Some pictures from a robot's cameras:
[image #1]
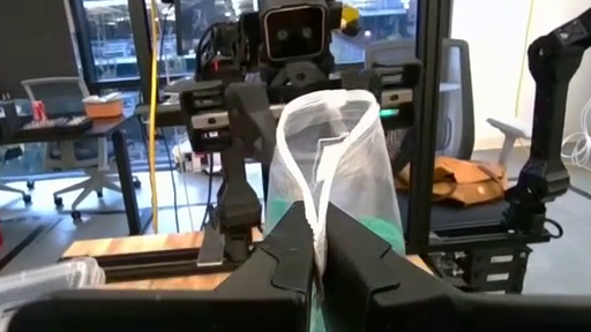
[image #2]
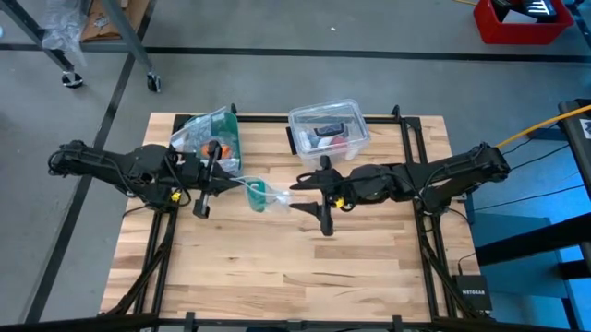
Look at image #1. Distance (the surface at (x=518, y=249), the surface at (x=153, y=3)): 120.3 cm
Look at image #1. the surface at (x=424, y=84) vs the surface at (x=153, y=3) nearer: the surface at (x=424, y=84)
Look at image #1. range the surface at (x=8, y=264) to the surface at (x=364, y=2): 343.1 cm
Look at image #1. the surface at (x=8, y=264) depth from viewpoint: 232.2 cm
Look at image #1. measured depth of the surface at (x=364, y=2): 334.3 cm
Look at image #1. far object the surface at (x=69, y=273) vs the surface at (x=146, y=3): the surface at (x=146, y=3)
